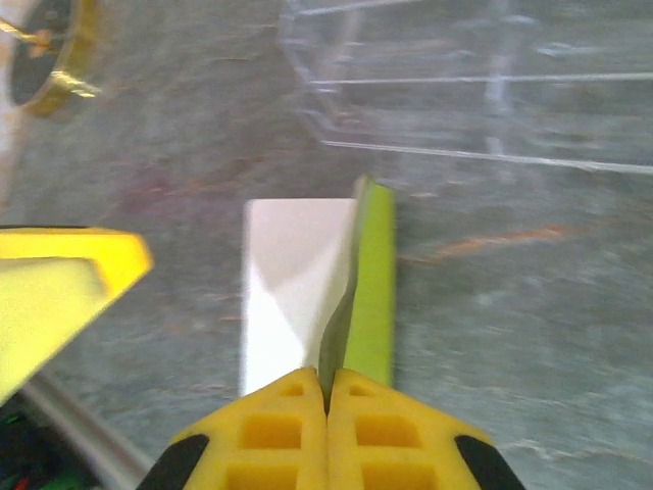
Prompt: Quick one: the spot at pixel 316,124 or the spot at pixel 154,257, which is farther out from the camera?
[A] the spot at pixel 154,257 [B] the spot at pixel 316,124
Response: A

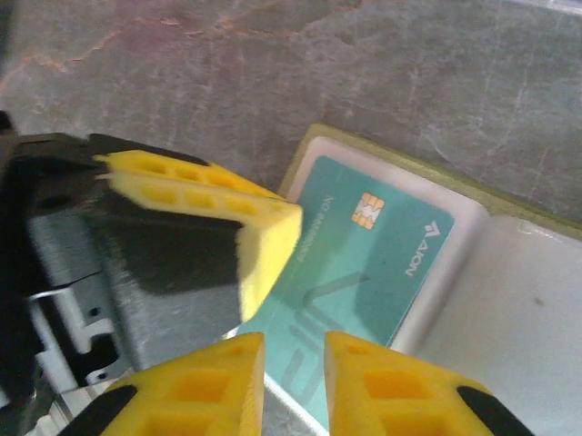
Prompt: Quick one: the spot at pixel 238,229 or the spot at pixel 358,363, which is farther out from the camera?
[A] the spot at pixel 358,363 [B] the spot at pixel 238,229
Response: B

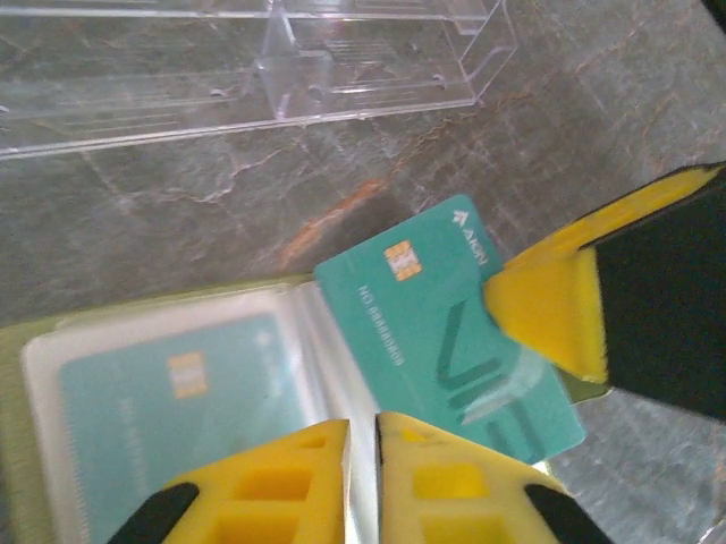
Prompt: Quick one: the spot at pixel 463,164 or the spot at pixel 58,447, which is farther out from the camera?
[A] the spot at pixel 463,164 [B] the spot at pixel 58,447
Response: A

